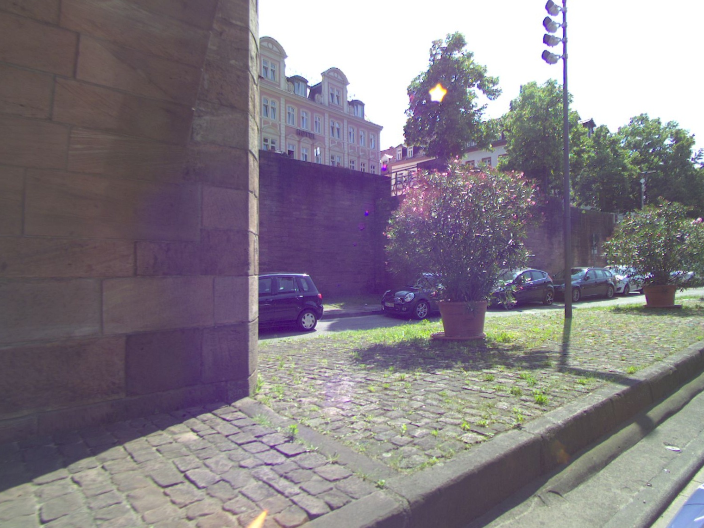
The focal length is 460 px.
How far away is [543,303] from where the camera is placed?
19.1 m

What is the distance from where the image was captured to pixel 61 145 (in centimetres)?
270

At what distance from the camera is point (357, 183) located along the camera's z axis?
20.7m

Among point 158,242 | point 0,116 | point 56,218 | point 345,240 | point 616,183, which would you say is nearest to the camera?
point 0,116

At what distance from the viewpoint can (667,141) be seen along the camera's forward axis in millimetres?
42489

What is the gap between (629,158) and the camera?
119 feet

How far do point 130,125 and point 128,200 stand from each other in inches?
18.9

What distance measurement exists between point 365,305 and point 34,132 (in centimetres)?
1470

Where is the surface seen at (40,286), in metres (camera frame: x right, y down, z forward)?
(-1.91, 0.13, 2.78)

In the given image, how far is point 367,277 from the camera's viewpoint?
69.0 feet

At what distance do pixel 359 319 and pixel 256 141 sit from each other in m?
10.7

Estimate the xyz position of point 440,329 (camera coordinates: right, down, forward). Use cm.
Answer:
(158, 112, 830)

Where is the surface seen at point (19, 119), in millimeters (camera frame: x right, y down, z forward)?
(-1844, -769, 2508)

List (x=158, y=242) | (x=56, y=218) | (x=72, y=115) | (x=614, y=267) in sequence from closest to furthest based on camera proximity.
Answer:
(x=72, y=115), (x=56, y=218), (x=158, y=242), (x=614, y=267)

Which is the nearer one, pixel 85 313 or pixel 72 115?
pixel 72 115

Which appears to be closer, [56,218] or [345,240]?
[56,218]

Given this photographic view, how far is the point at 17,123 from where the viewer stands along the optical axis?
251 cm

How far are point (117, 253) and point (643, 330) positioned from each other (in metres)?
7.67

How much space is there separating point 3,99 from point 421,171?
5407 millimetres

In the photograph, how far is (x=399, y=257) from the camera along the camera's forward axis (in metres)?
7.46

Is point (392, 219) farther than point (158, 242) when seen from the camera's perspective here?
Yes

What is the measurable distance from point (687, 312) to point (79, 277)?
11.8 m

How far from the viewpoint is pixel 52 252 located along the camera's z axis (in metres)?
2.83
